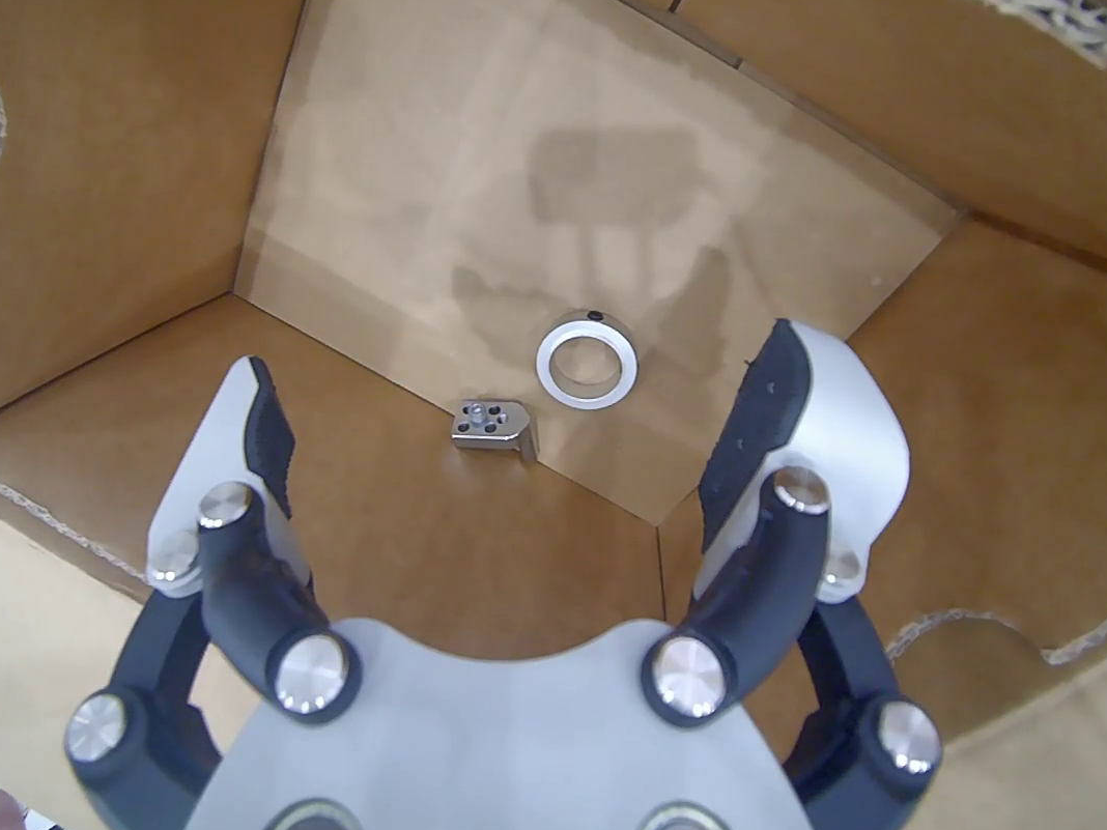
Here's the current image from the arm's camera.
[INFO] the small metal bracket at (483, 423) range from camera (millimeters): 268
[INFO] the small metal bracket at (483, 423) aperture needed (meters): 0.027
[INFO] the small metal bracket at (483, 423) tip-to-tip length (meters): 0.044
